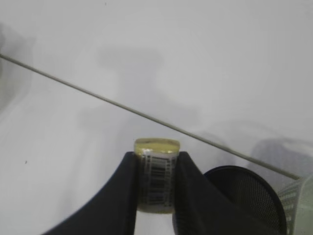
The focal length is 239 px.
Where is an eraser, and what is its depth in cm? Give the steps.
Location: (156, 175)
Edges: (157, 138), (157, 213)
Size in the image = 213 - 138 = 75 px
True size: about 3.3 cm
Depth = focal length * true size / size in the image = 239 * 3.3 / 75 = 10.5 cm
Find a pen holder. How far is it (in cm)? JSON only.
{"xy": [247, 196], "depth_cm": 22.0}
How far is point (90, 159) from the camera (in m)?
0.30
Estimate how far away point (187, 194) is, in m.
0.08
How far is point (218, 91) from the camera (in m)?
0.35
